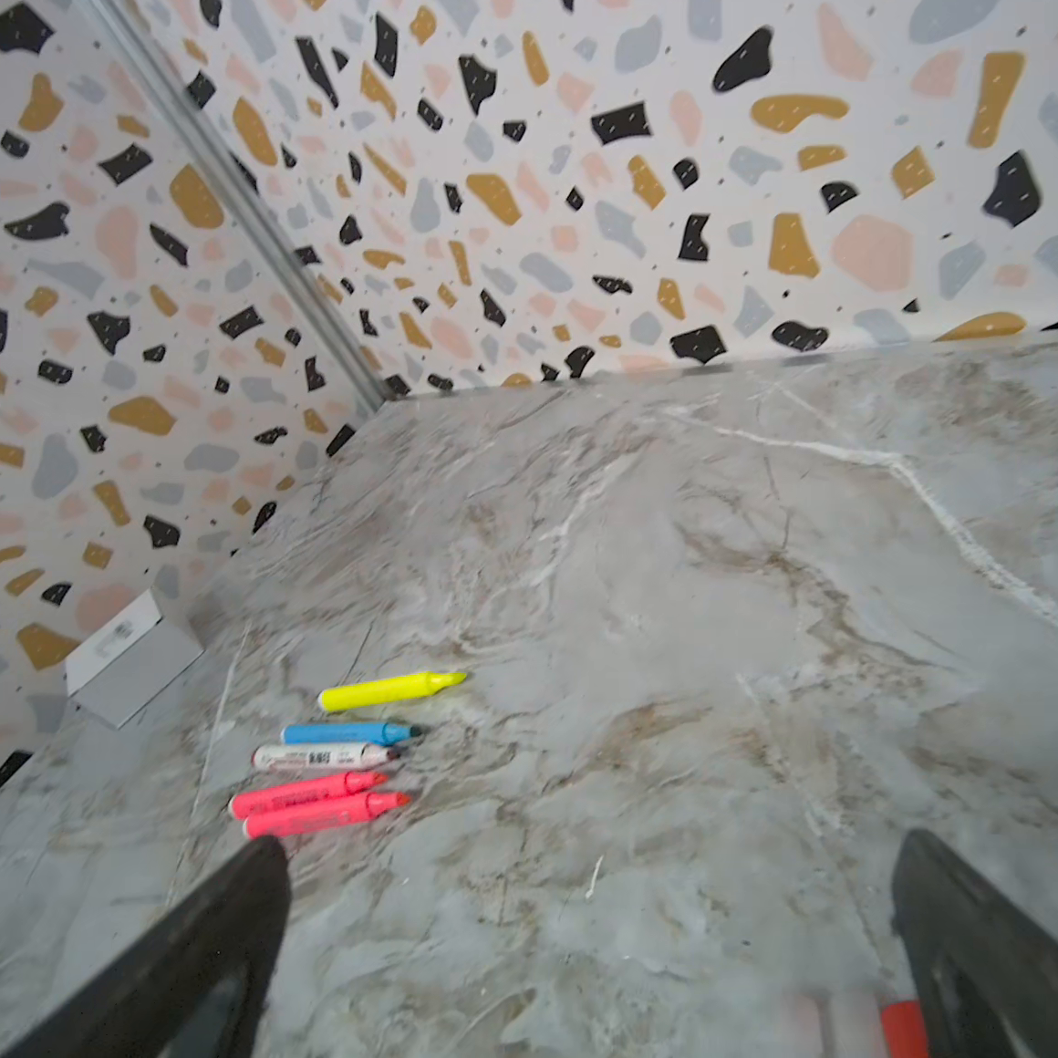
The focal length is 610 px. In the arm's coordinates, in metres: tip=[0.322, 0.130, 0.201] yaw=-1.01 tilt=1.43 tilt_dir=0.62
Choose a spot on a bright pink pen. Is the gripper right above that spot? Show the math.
Bright pink pen: pixel (342, 810)
Where the gripper would land: below the image
Offset right in the image ≈ -0.238 m
Offset up in the image ≈ 0.153 m
Image right, in the arm's axes = (cos(yaw), sin(yaw)) = (cos(-1.01), sin(-1.01)) = (0.532, -0.847)
Image up, in the arm's axes = (-sin(yaw), cos(yaw)) = (0.847, 0.532)
Move = offset right · image right + offset up · image up = -0.238 · (0.532, -0.847) + 0.153 · (0.847, 0.532) = (0.003, 0.283) m
Target = tip + move = (0.322, 0.130) + (0.003, 0.283) = (0.325, 0.413) m
Distance to move = √(0.003² + 0.283²) = 0.283 m
Lined up (within 0.02 m)? 0.283 ≥ 0.02, so no
